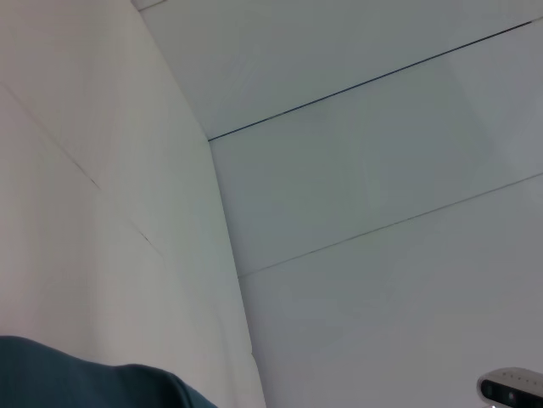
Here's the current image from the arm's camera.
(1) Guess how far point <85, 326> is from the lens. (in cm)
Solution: 39.9cm
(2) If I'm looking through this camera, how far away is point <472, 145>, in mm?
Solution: 1115mm
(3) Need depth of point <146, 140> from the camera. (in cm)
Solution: 75.0cm
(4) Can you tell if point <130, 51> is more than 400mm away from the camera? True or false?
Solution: true
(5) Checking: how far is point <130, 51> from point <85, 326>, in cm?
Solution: 56.0cm
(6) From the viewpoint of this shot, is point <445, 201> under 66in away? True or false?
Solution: true
